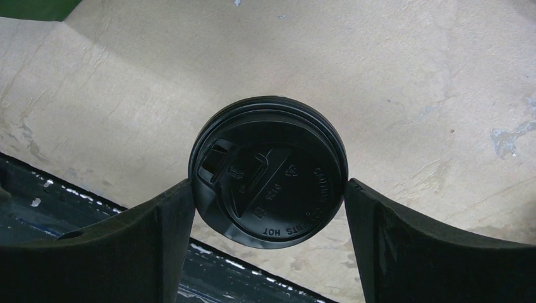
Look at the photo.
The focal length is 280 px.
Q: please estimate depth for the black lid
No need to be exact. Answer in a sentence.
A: Along the camera's viewing axis, the black lid is 14 centimeters out.
